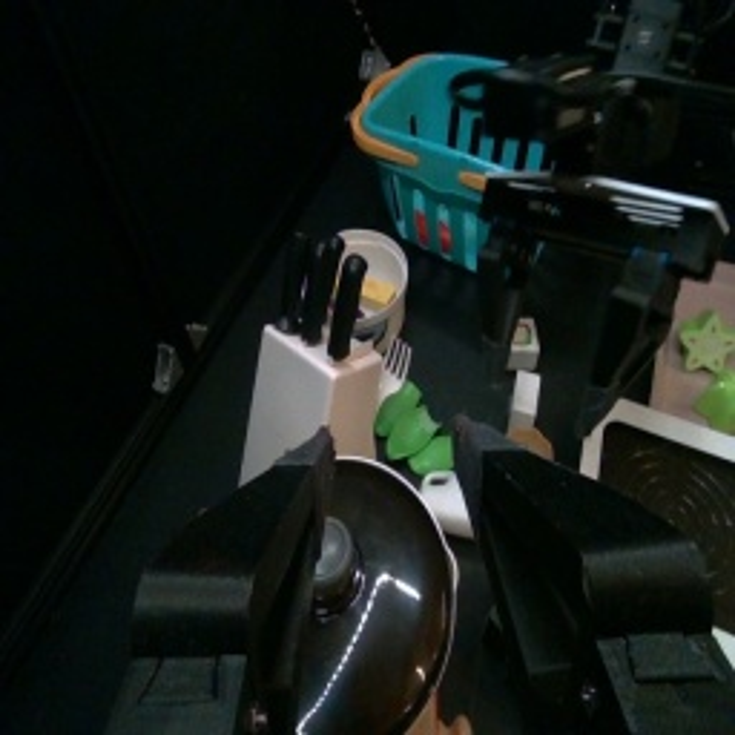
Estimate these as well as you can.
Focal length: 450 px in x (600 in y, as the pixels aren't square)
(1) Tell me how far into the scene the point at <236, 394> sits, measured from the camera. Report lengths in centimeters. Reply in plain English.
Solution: Relative to the camera, the point at <236, 394> sits at a depth of 45.3 cm.
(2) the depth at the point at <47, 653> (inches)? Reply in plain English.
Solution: The point at <47, 653> appears at a camera distance of 13.3 in.
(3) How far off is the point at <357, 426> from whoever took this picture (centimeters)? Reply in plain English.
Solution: The z-distance from the camera to the point at <357, 426> is 32.3 cm.
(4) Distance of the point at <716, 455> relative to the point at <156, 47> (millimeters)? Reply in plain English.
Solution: The distance of the point at <156, 47> from the point at <716, 455> is about 504 mm.
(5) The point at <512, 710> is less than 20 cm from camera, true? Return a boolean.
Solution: False
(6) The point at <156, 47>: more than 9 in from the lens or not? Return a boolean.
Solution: True
